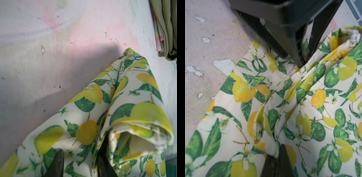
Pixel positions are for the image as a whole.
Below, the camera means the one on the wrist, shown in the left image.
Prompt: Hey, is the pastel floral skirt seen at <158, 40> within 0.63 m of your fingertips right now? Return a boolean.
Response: True

